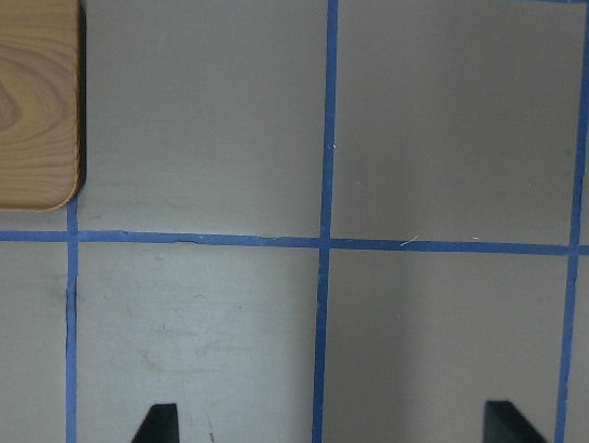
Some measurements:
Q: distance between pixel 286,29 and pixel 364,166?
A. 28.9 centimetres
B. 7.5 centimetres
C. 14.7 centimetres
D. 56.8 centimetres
C
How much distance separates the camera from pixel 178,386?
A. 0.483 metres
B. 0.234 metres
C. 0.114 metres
A
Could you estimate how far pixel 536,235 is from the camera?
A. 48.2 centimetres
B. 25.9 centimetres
A
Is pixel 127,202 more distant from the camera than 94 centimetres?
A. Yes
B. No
B
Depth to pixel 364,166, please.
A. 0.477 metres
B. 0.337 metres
A
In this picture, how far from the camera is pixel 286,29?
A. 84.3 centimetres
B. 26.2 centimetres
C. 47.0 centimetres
C
